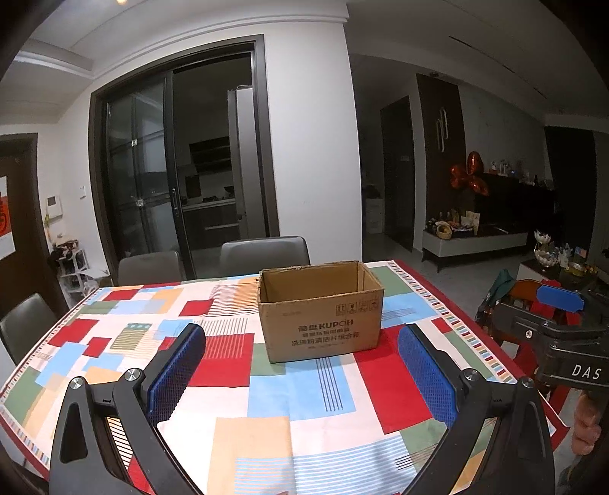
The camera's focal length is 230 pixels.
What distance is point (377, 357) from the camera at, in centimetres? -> About 44.0 centimetres
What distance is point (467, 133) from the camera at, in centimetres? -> About 209.8 centimetres
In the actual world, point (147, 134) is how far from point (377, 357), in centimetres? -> About 201.0 centimetres
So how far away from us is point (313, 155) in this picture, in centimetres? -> About 145.7 centimetres
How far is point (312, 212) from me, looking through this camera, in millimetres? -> About 1595 millimetres
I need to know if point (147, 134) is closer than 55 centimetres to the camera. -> No
